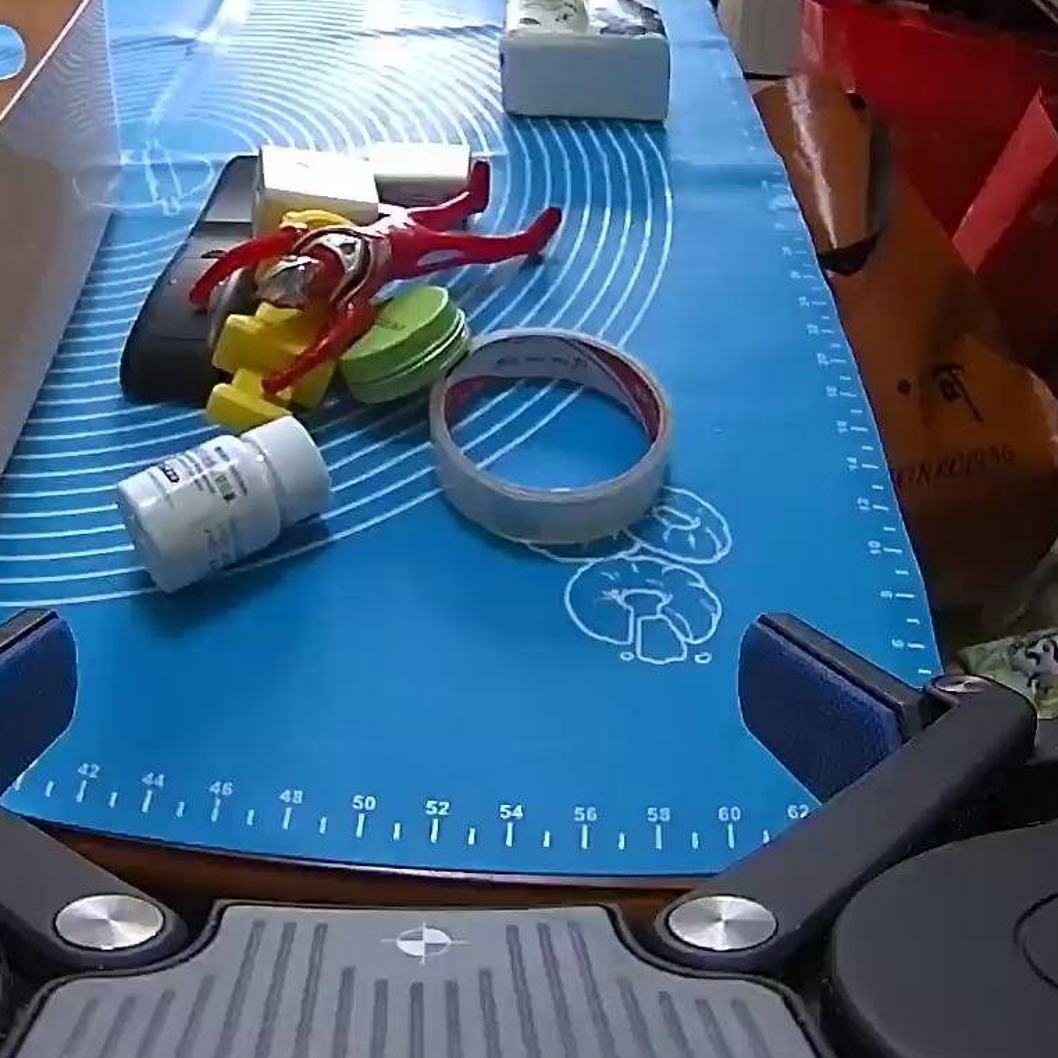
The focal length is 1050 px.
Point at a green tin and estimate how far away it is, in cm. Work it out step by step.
Position in the image: (413, 337)
Edge pixels: (350, 396), (452, 301)
Size in the image = √((452 - 350)² + (396 - 301)²) = 139 px
Real size ≈ 4.8 cm
Depth = focal length · real size / size in the image = 1050 · 4.8 / 139 = 36.3 cm
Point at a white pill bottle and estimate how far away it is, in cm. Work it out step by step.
Position in the image: (228, 501)
Edge pixels: (133, 541), (323, 460)
Size in the image = √((323 - 133)² + (541 - 460)²) = 207 px
Real size ≈ 6.3 cm
Depth = focal length · real size / size in the image = 1050 · 6.3 / 207 = 32.0 cm
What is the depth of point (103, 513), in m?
0.34
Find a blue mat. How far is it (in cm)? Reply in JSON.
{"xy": [402, 686], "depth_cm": 29.0}
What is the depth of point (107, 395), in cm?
38.7
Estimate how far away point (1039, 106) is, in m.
0.80
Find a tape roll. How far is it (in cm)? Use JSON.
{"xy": [551, 453], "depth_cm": 35.9}
